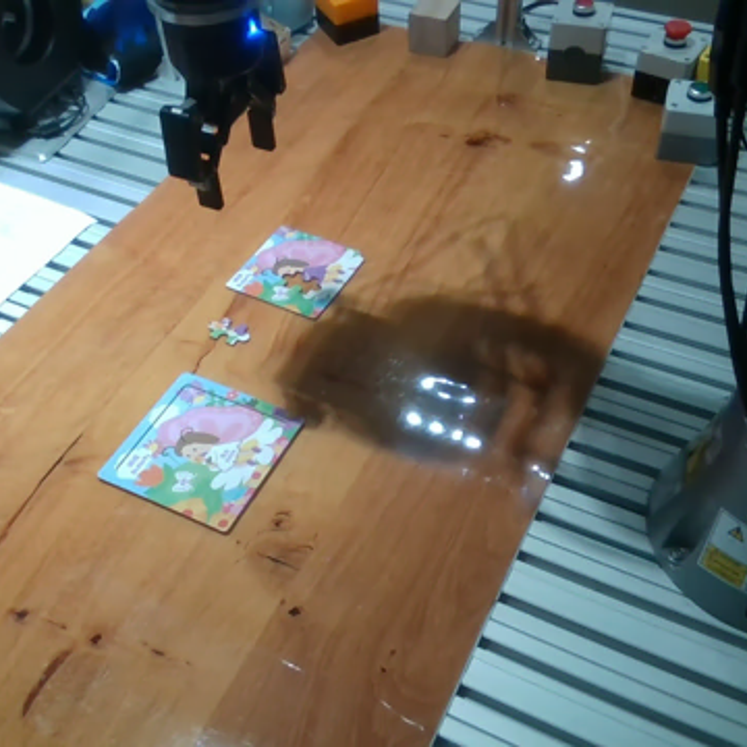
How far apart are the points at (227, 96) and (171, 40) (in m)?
0.061
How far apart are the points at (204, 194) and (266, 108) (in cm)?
9.9
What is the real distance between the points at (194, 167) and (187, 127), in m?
0.034
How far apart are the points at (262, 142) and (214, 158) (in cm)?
9.9
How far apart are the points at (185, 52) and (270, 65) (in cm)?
11.3
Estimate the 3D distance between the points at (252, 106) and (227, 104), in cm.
8.3
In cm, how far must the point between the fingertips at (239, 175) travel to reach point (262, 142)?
4.3
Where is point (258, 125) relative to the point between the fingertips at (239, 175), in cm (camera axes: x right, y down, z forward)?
1.6, -4.6, 0.7
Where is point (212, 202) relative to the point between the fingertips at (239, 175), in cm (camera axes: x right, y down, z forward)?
-1.7, 3.1, -4.0
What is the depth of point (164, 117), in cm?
73.0
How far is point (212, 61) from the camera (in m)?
0.717
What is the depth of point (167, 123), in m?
0.733
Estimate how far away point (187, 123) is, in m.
0.724
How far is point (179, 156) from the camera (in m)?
0.761
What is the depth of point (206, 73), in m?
0.724
